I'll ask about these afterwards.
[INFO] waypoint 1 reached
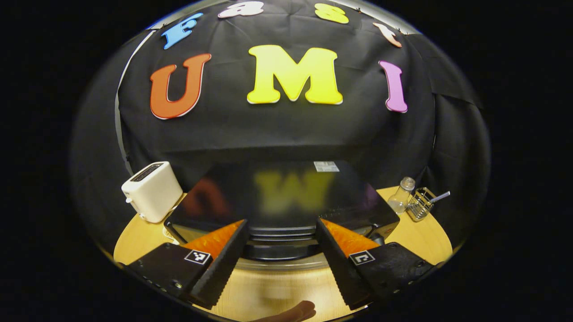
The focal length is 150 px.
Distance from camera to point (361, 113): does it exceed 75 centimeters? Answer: no
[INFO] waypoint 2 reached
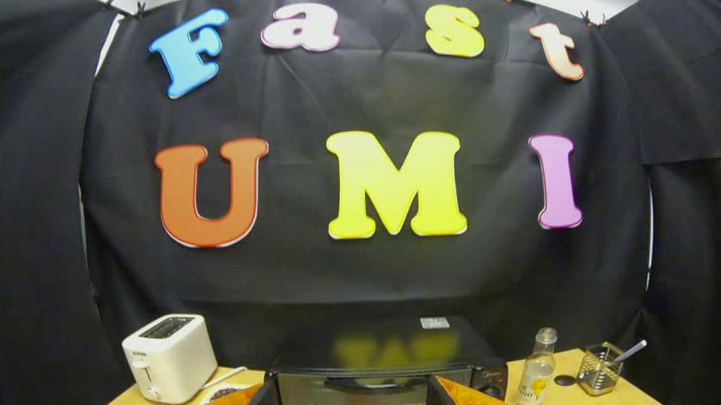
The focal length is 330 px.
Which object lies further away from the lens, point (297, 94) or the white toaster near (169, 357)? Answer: point (297, 94)
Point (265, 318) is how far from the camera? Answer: roughly 68.4 centimeters
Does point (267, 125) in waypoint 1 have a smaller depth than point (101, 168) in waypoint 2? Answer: yes
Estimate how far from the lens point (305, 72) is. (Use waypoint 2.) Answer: roughly 79.7 centimeters
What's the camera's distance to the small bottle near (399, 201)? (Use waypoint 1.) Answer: roughly 23.1 centimeters
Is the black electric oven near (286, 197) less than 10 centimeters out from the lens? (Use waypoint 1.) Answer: no
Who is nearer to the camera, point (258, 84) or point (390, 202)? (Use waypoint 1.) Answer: point (390, 202)
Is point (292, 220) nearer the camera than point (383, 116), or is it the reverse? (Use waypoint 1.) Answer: point (292, 220)
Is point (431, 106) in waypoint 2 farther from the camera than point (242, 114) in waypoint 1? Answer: yes
